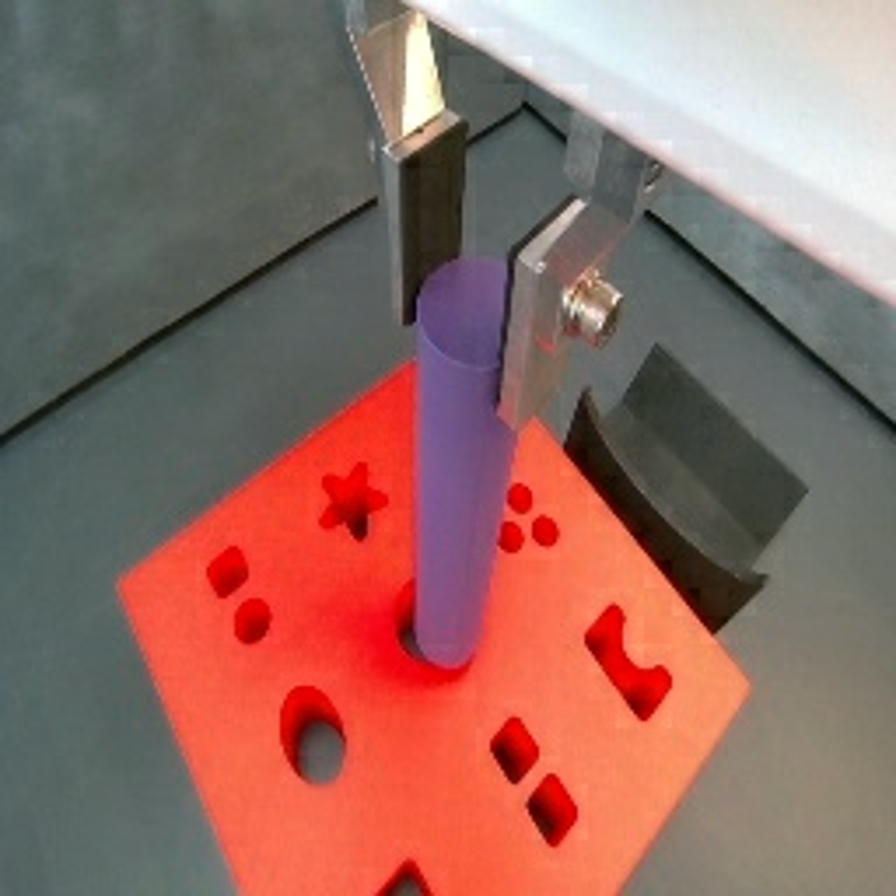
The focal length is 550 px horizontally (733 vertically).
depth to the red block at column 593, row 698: 10.3 inches
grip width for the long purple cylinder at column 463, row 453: 1.2 inches
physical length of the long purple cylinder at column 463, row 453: 5.9 inches
